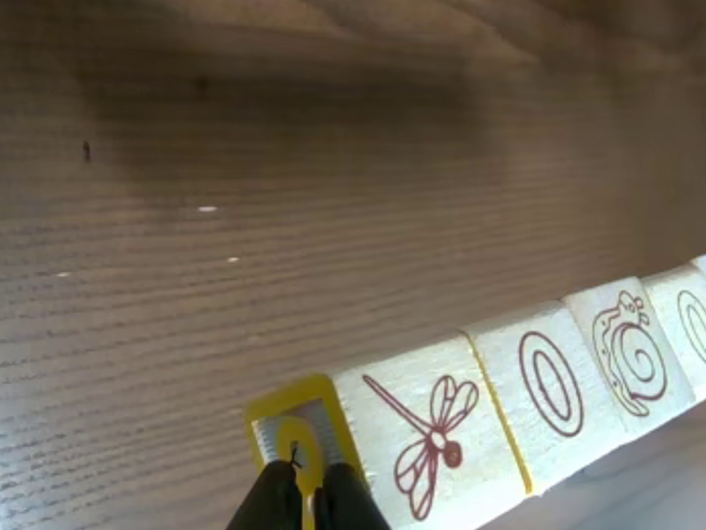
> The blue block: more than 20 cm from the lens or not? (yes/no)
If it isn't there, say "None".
None
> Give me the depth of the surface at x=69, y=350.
Close to 17 cm.
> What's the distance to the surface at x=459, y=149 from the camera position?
26 cm from the camera.
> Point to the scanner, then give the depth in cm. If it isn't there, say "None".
None
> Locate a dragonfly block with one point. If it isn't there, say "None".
x=439, y=443
